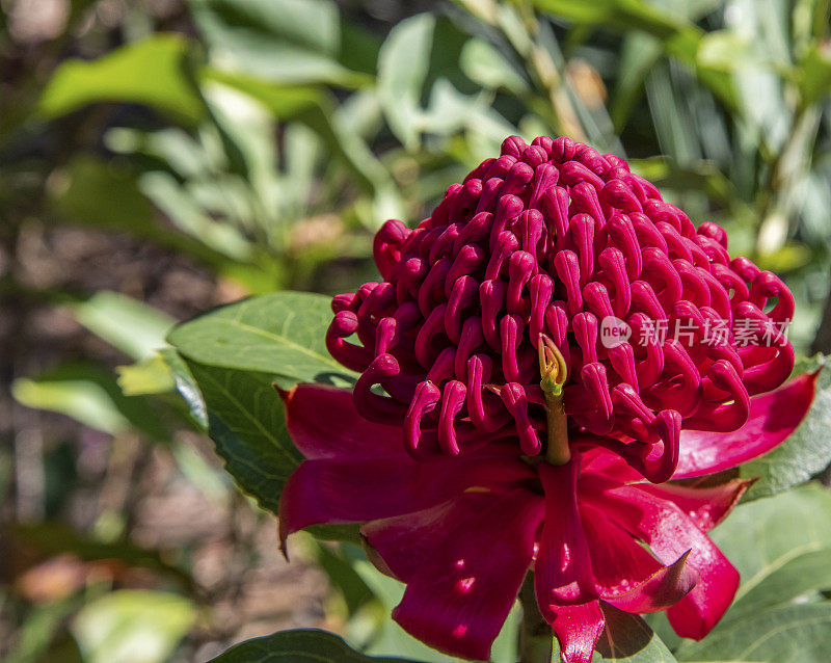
**Depth of the large red bract petal at (383,487) from the viewer?
A) 27.3 cm
B) 90.0 cm
C) 49.6 cm**
A) 27.3 cm

**For this image, determine the depth of the green leaf at (264,338).
A) 14.6 cm
B) 31.2 cm**
B) 31.2 cm

**How far does the camera sit from the dome of tubular florets at (570,293)?
A) 13.6 cm
B) 25.4 cm**
B) 25.4 cm

**What's the range from the camera to the spot at pixel (662,550)?
A) 41.5 cm
B) 25.9 cm**
B) 25.9 cm

**Which is further off, the spot at pixel (515,321) or the spot at pixel (282,62)?
A) the spot at pixel (515,321)
B) the spot at pixel (282,62)**
B) the spot at pixel (282,62)

**Give the depth of the spot at pixel (270,28) relative to the camera.
A) 23.3 cm
B) 89.0 cm
C) 45.6 cm
D) 12.0 cm**
C) 45.6 cm

**How much is the distance from the dome of tubular florets at (570,293) to the green leaf at (264,338)?
A) 18.1 cm
B) 8.8 cm**
B) 8.8 cm

